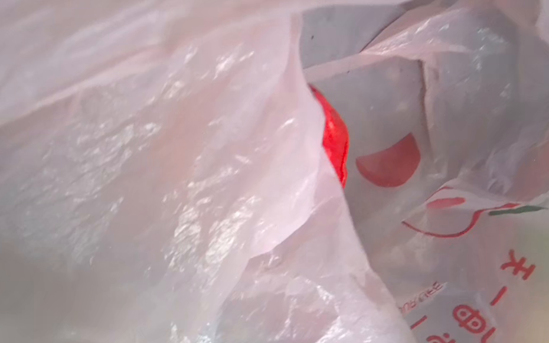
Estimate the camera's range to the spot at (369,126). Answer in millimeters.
315 millimeters

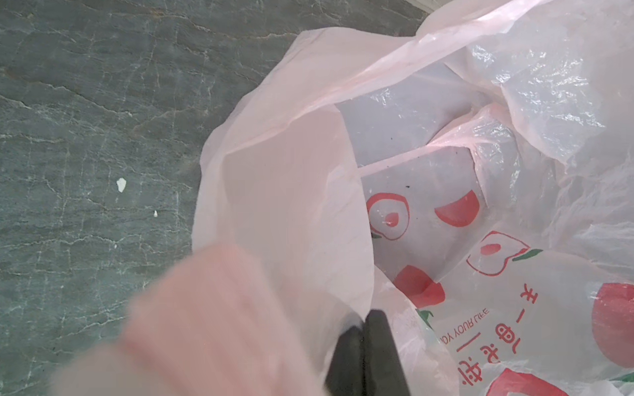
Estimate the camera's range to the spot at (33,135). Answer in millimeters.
288 millimeters

